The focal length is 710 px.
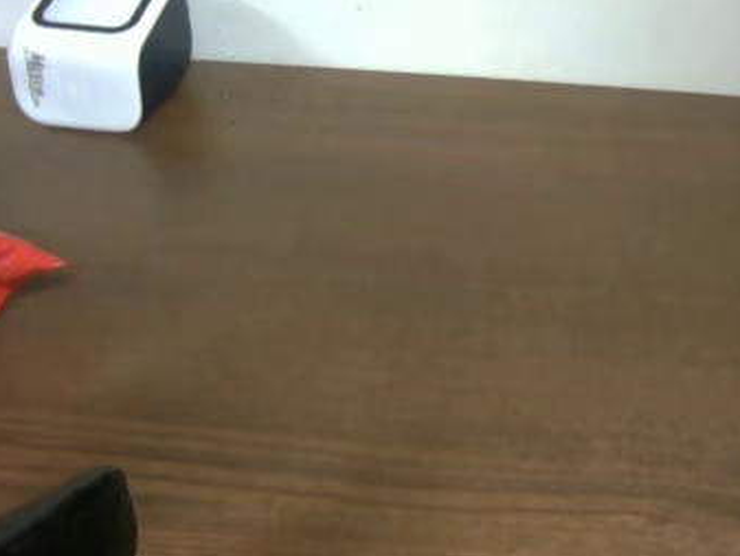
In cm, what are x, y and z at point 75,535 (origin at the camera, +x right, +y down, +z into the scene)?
(-3.3, 3.0, 8.9)

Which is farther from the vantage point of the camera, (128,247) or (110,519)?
(128,247)

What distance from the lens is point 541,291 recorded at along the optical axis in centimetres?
37.8

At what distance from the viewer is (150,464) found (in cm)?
30.1

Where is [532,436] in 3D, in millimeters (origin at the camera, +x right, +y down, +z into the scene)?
(70, 68, 303)

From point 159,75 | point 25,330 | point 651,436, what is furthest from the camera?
point 159,75

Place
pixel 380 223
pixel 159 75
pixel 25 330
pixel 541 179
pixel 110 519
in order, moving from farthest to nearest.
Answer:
1. pixel 159 75
2. pixel 541 179
3. pixel 380 223
4. pixel 25 330
5. pixel 110 519

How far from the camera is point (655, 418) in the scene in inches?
12.09

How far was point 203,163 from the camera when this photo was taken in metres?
0.49

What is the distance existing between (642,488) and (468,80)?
1.331 feet

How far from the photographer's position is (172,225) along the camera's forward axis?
1.421 ft

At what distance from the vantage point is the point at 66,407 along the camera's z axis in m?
0.33

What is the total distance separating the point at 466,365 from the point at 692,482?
0.11 meters

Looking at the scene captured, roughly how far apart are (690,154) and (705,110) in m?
0.09

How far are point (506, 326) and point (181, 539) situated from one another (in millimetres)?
174

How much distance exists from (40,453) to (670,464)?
0.26 metres

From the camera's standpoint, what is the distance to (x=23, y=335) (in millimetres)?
362

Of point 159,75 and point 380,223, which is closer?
point 380,223

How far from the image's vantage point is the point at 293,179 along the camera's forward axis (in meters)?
0.47

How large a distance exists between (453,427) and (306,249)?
0.15 m

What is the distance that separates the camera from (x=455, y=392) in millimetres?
324

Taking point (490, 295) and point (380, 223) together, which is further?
point (380, 223)

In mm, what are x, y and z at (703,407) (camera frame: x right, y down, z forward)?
(153, 60, 310)
